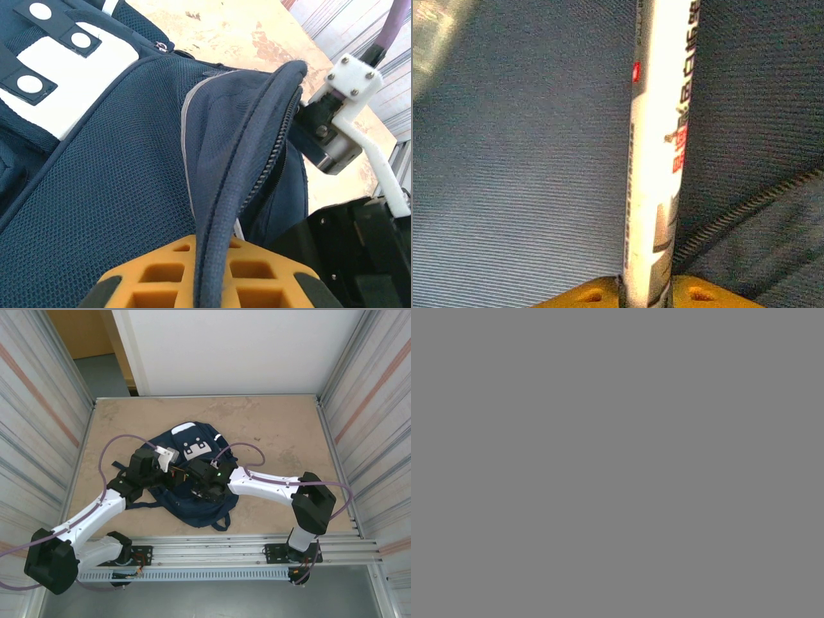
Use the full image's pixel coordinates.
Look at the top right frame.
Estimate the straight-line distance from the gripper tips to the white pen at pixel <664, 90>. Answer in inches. 2.1
